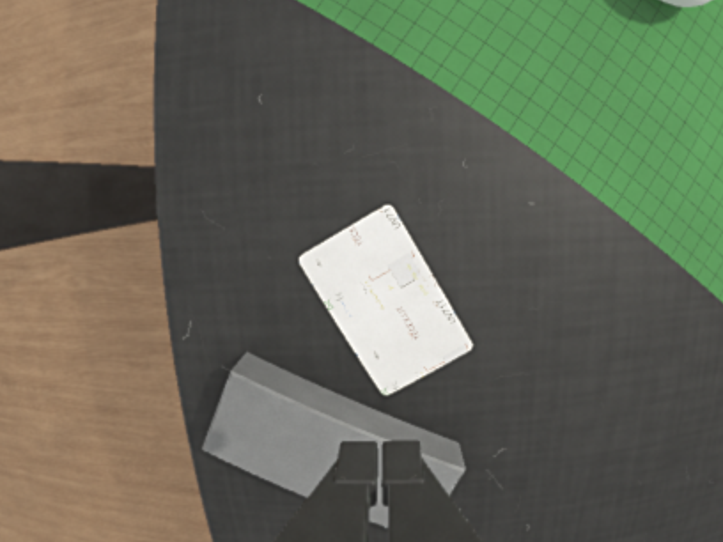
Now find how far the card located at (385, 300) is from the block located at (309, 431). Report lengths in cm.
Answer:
7.5 centimetres
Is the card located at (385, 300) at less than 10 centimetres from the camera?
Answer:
nope
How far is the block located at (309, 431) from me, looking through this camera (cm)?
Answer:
23.3 centimetres
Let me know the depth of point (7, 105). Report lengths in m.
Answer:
0.864 metres
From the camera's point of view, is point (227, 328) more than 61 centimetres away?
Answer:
nope
